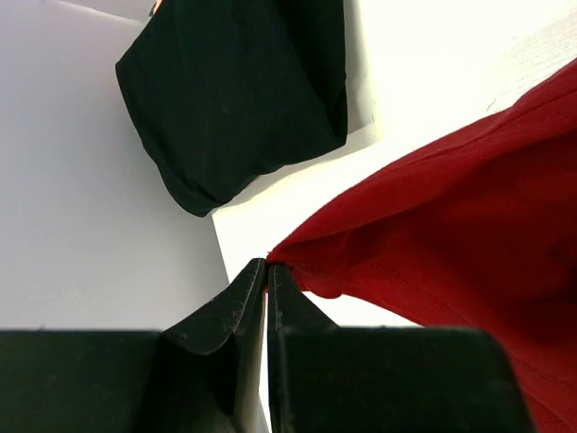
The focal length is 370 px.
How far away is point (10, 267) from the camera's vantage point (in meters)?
0.380

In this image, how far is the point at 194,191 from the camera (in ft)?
1.351

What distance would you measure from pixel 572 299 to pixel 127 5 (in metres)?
0.594

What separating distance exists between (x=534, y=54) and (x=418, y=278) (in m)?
0.147

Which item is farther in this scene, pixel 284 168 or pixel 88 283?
pixel 88 283

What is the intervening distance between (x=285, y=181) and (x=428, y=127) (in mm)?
154

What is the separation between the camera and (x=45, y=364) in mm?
31

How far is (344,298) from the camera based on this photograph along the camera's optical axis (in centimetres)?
34.7

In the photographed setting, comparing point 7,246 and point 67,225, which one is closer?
point 7,246

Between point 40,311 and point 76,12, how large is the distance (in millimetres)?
385

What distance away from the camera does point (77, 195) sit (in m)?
0.438

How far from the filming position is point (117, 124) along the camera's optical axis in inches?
19.25

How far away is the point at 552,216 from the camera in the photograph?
0.204 metres

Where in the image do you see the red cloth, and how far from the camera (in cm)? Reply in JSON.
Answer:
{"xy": [456, 207], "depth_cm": 22.2}

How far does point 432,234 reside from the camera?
23.0 cm

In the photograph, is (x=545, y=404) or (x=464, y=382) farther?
(x=545, y=404)

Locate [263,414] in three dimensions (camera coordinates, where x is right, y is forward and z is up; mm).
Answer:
(-4, 65, -35)

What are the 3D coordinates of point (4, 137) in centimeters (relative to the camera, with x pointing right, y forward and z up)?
(-31.6, 40.1, 8.8)
